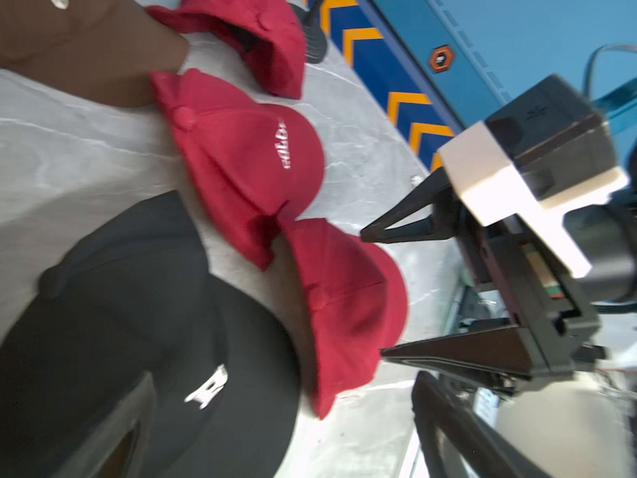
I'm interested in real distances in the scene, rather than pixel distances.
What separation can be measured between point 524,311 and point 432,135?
0.567 metres

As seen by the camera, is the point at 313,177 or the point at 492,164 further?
the point at 313,177

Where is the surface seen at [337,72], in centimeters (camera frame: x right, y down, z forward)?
(3.4, -30.5, 52.6)

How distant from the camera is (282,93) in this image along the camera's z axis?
37.7 cm

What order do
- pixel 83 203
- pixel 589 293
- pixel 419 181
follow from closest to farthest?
1. pixel 589 293
2. pixel 83 203
3. pixel 419 181

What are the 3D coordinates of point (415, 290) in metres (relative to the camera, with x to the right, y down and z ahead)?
(0.149, 0.075, 0.445)

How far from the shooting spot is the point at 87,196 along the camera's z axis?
0.710 feet

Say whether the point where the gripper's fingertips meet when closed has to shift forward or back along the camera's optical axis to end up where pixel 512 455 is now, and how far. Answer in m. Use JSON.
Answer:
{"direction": "back", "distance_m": 0.028}

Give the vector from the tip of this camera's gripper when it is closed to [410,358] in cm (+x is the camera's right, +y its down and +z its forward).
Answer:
(6.7, 2.0, 8.0)

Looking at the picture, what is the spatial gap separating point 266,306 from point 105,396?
0.561 feet

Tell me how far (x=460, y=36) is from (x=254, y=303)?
0.583 metres

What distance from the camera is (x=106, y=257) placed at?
0.134 meters

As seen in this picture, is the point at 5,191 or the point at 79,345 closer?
the point at 79,345

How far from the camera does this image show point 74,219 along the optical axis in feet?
0.673

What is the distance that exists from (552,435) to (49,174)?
32.21 inches

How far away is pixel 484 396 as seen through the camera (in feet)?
1.492

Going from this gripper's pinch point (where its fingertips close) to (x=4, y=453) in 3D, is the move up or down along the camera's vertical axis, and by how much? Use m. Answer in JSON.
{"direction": "down", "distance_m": 0.037}

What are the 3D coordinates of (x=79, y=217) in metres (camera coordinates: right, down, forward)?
(-0.208, -0.018, 0.208)

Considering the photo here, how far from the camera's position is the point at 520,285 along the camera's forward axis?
0.160 m

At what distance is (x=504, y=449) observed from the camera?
0.223ft

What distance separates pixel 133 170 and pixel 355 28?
1.879 ft

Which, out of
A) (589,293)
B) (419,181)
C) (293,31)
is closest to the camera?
(589,293)

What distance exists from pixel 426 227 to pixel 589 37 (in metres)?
0.471

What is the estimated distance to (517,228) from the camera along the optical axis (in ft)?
0.570

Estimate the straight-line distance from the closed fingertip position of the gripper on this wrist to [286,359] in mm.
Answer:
186

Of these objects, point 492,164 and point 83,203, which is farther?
point 83,203

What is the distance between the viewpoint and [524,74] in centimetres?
51.2
